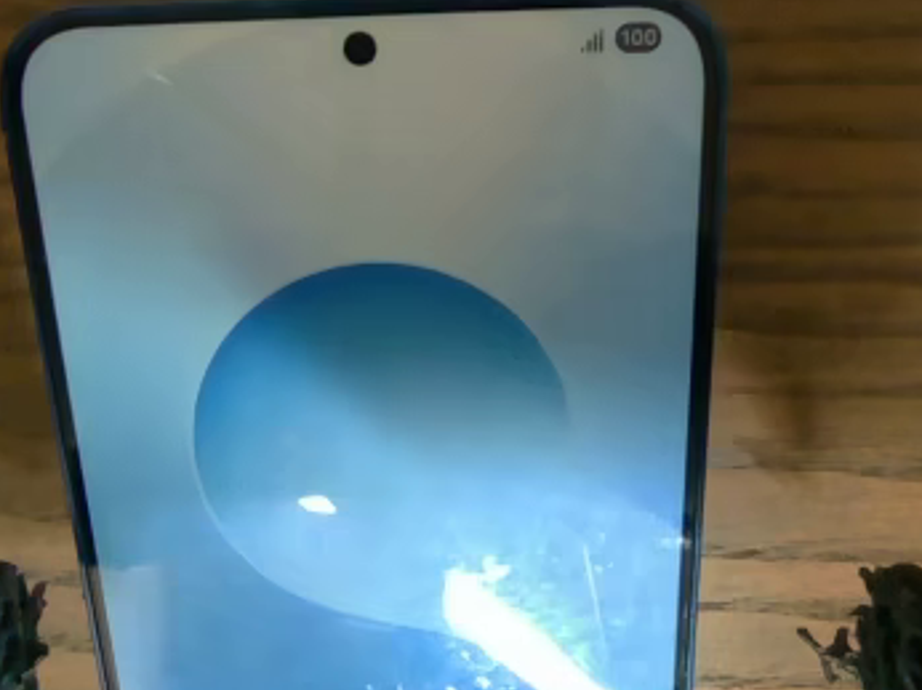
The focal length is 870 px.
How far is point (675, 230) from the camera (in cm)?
9.3
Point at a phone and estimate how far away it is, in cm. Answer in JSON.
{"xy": [366, 193], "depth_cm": 9.1}
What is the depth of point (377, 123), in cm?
8.9
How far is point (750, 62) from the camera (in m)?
0.098
